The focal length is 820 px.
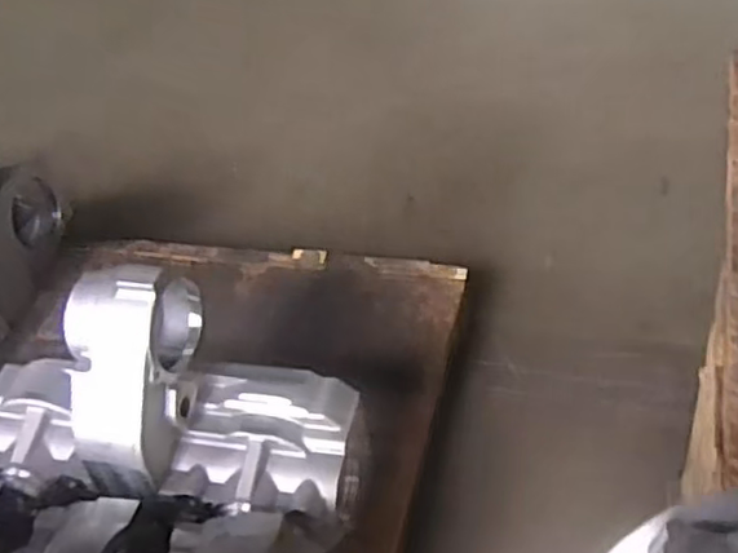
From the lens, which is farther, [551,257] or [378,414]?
[551,257]

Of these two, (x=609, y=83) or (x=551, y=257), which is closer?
(x=551, y=257)

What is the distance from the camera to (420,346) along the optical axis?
1.16 metres

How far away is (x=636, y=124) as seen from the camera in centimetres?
169.2

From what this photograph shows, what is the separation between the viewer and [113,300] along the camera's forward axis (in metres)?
0.84

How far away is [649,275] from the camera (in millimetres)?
1288

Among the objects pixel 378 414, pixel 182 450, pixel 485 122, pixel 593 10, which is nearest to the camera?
pixel 182 450

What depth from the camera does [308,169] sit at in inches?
68.20

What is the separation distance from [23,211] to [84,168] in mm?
377

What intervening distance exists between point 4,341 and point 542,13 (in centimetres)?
152.4

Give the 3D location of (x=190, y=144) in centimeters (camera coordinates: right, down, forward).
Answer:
(-39.2, -29.2, 182.2)

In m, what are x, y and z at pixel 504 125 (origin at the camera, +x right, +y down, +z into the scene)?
(0.289, -0.321, 1.737)

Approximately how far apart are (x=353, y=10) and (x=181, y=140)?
0.73 m

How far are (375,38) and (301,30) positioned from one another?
22.9 cm

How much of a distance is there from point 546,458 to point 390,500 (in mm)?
285

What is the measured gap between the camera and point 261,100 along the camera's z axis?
192.6cm

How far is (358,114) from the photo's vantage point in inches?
71.46

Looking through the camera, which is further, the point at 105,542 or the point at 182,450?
the point at 182,450

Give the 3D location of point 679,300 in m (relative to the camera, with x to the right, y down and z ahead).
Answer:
(0.485, 0.037, 1.266)

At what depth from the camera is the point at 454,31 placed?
6.817 ft

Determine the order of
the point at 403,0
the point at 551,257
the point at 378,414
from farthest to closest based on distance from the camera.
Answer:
1. the point at 403,0
2. the point at 551,257
3. the point at 378,414

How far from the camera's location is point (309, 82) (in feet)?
6.42

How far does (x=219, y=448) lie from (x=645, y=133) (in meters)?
1.16
